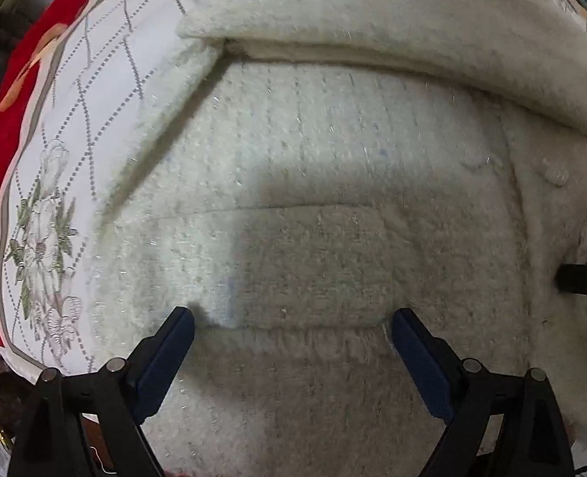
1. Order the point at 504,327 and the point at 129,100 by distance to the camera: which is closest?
point at 504,327
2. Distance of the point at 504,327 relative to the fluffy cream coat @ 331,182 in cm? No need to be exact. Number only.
13
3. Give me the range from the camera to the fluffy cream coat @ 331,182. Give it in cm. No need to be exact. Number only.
13
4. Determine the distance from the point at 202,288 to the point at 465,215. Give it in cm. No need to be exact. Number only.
14
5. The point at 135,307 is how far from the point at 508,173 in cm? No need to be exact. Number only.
22
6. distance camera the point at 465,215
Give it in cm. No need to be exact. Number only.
12
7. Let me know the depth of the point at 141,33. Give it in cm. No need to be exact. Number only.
13
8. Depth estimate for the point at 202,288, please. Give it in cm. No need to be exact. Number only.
11
